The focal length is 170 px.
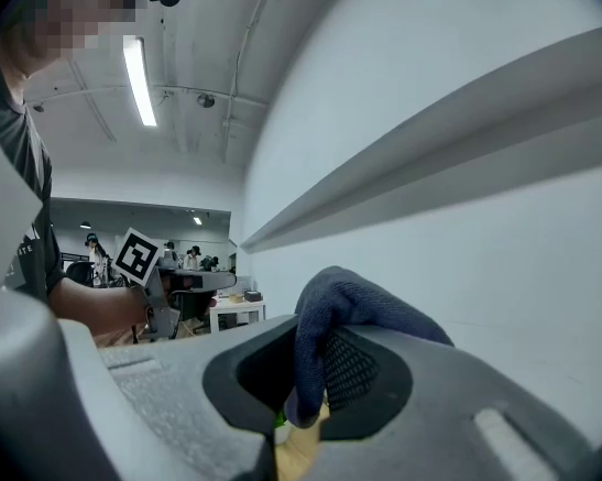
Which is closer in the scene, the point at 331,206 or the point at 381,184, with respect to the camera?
the point at 381,184

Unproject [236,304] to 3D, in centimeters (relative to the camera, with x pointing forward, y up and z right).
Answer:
(160.9, -65.1, -66.7)

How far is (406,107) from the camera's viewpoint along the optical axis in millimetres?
243

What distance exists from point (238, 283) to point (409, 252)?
1.92 m

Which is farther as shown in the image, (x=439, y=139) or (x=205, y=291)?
(x=439, y=139)

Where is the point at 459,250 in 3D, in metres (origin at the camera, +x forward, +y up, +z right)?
(0.290, -0.026, 0.365)

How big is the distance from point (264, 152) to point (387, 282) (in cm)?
149.3

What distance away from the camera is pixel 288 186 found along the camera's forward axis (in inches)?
31.48

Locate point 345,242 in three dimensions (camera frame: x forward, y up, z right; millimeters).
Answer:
(664, -10, 179)

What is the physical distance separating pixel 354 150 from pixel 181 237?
4.97 metres

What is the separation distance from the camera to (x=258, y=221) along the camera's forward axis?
140.5 cm

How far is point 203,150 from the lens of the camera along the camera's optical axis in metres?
2.61

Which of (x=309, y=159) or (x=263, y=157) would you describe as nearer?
(x=309, y=159)

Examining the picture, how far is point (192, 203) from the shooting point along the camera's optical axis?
250.9 cm

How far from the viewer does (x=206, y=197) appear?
262.0 cm

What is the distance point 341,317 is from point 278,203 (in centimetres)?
88.3

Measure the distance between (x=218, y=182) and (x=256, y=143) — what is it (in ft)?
3.98

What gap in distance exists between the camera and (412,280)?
39.9 cm

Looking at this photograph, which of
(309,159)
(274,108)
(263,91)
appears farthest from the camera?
(263,91)

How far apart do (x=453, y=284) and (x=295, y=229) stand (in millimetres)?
913

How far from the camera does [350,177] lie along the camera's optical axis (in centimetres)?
51.1

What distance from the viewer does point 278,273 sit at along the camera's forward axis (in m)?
1.34

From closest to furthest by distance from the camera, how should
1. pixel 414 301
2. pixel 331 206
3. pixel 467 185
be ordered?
pixel 467 185 → pixel 414 301 → pixel 331 206
